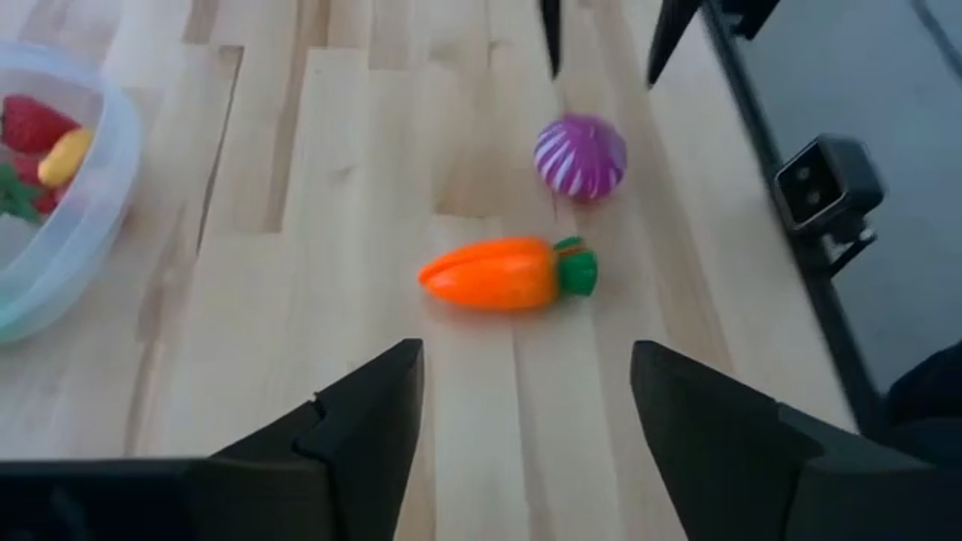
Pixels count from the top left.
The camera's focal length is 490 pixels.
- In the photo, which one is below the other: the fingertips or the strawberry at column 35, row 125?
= the fingertips
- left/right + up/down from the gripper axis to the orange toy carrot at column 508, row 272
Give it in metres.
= 0.001 to the right and 0.027 down
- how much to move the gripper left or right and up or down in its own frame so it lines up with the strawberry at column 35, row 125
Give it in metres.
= 0.258 to the left and 0.043 up
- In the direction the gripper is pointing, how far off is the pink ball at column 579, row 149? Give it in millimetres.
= 191
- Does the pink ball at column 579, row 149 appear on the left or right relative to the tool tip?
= right
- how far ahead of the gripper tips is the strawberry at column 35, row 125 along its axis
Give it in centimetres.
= 18.0
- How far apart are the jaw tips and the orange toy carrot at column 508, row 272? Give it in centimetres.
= 13.8
